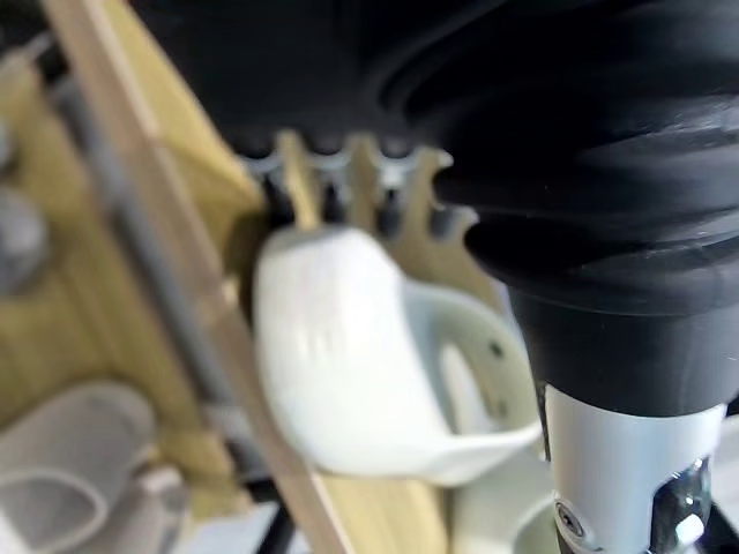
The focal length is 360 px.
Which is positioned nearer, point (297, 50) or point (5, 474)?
point (297, 50)

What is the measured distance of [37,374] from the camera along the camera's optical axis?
345 millimetres

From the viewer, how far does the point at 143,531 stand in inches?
12.72

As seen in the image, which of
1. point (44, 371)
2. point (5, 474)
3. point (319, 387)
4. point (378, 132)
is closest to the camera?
point (378, 132)

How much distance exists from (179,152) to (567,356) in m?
0.161

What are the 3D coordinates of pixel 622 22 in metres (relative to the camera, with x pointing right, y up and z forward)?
(0.031, 0.035, 0.046)

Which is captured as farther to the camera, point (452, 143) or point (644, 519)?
point (644, 519)

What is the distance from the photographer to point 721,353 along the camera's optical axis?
7.7 cm

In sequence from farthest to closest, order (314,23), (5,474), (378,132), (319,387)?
(5,474), (319,387), (378,132), (314,23)

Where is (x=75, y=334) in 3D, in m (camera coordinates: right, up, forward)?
(-0.297, -0.036, 0.357)

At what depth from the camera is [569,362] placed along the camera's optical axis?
0.085m

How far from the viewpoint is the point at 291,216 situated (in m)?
0.184

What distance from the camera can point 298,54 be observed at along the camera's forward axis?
0.230 feet

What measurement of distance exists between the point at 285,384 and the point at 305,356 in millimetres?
15

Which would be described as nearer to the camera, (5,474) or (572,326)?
(572,326)

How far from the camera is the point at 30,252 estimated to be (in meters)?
0.334

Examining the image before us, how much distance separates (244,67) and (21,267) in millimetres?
393

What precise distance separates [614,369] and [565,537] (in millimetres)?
82

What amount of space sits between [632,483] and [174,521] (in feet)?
1.399

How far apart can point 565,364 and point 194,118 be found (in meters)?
0.179

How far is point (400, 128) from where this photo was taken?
82 mm

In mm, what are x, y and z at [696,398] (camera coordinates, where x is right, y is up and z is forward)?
(68, -22, 77)

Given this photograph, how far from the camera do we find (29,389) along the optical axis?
344mm
